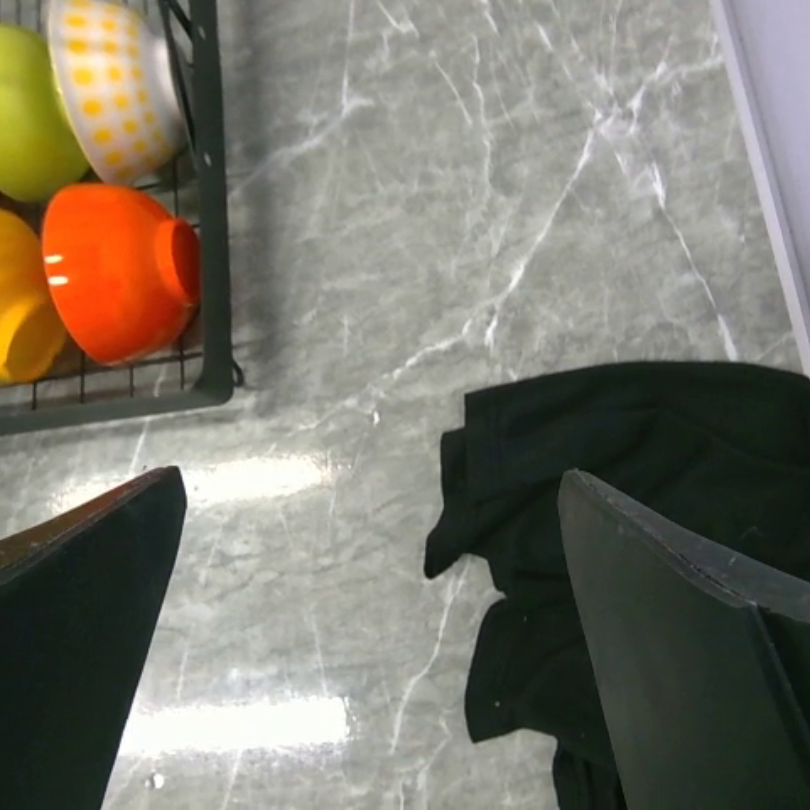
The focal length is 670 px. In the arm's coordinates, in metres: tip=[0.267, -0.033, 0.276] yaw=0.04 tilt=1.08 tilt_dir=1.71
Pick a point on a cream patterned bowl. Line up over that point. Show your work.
Cream patterned bowl: at (110, 63)
Where the gripper would land: (459, 513)
Offset right in the picture ≈ -0.191 m
Offset up in the picture ≈ 0.254 m
Picture right, in the arm's axes = (cos(yaw), sin(yaw)) = (cos(0.04), sin(0.04)) = (0.999, 0.040)
Picture up, in the arm's axes = (-sin(yaw), cos(yaw)) = (-0.040, 0.999)
Move = offset right * picture right + offset up * picture up = -0.191 * (0.999, 0.040) + 0.254 * (-0.040, 0.999) = (-0.201, 0.246) m
Goal = tip + move = (0.267, -0.033) + (-0.201, 0.246) = (0.066, 0.213) m
Length of the move = sqrt((-0.201)^2 + 0.246^2) = 0.318 m
Already lined up (within 0.02 m)? 0.318 >= 0.02, so no
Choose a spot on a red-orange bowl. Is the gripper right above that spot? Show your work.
Red-orange bowl: at (120, 257)
Where the gripper would land: (459, 513)
Offset right in the picture ≈ -0.181 m
Offset up in the picture ≈ 0.138 m
Picture right, in the arm's axes = (cos(yaw), sin(yaw)) = (cos(0.04), sin(0.04)) = (0.999, 0.040)
Picture up, in the arm's axes = (-sin(yaw), cos(yaw)) = (-0.040, 0.999)
Move = offset right * picture right + offset up * picture up = -0.181 * (0.999, 0.040) + 0.138 * (-0.040, 0.999) = (-0.186, 0.131) m
Goal = tip + move = (0.267, -0.033) + (-0.186, 0.131) = (0.081, 0.098) m
Length of the move = sqrt((-0.186)^2 + 0.131^2) = 0.228 m
Lined up (within 0.02 m)? 0.228 >= 0.02, so no
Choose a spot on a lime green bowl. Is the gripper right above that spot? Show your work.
Lime green bowl: at (0, 97)
Where the gripper would land: (459, 513)
Offset right in the picture ≈ -0.265 m
Offset up in the picture ≈ 0.245 m
Picture right, in the arm's axes = (cos(yaw), sin(yaw)) = (cos(0.04), sin(0.04)) = (0.999, 0.040)
Picture up, in the arm's axes = (-sin(yaw), cos(yaw)) = (-0.040, 0.999)
Move = offset right * picture right + offset up * picture up = -0.265 * (0.999, 0.040) + 0.245 * (-0.040, 0.999) = (-0.275, 0.234) m
Goal = tip + move = (0.267, -0.033) + (-0.275, 0.234) = (-0.008, 0.201) m
Length of the move = sqrt((-0.275)^2 + 0.234^2) = 0.361 m
Lined up (within 0.02 m)? 0.361 >= 0.02, so no
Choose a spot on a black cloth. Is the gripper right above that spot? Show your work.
Black cloth: at (736, 451)
Where the gripper would land: (459, 513)
Offset right in the picture ≈ 0.152 m
Offset up in the picture ≈ 0.033 m
Picture right, in the arm's axes = (cos(yaw), sin(yaw)) = (cos(0.04), sin(0.04)) = (0.999, 0.040)
Picture up, in the arm's axes = (-sin(yaw), cos(yaw)) = (-0.040, 0.999)
Move = offset right * picture right + offset up * picture up = 0.152 * (0.999, 0.040) + 0.033 * (-0.040, 0.999) = (0.151, 0.039) m
Goal = tip + move = (0.267, -0.033) + (0.151, 0.039) = (0.418, 0.006) m
Length of the move = sqrt(0.151^2 + 0.039^2) = 0.156 m
Lined up (within 0.02 m)? 0.156 >= 0.02, so no
